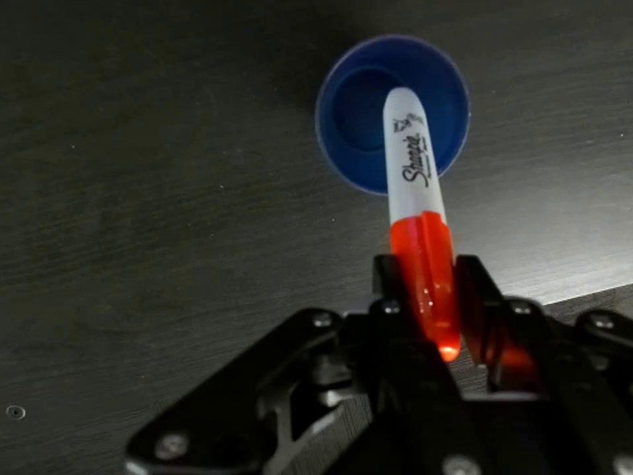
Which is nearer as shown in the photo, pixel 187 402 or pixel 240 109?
pixel 187 402

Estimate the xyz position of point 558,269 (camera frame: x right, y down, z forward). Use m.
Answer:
(0.178, 0.024, 0.348)

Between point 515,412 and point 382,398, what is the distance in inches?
1.04

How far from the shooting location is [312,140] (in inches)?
12.35

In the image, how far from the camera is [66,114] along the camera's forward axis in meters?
0.304

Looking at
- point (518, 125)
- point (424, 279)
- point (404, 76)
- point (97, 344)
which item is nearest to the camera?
point (424, 279)

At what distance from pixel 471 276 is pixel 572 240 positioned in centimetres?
23.6

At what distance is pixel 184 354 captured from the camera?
0.356 m

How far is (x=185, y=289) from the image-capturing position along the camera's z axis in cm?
34.1

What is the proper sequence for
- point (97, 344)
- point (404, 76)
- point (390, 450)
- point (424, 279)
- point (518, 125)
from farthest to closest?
point (97, 344)
point (518, 125)
point (404, 76)
point (424, 279)
point (390, 450)

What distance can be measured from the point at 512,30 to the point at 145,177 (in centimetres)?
25.0

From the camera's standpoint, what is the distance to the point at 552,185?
1.078ft

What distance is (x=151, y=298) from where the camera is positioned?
342 millimetres

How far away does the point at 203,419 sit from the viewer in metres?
0.088

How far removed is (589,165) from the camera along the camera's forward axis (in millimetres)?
325

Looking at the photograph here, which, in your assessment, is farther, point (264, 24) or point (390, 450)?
point (264, 24)

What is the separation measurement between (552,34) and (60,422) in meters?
0.435

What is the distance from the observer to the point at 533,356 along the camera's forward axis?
0.098 meters

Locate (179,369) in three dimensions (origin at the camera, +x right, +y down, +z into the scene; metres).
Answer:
(-0.100, 0.096, 0.359)

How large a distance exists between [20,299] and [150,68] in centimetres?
18.0

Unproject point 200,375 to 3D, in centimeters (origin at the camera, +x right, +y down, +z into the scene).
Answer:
(-8.5, 10.1, 36.1)

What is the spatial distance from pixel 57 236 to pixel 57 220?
0.036ft
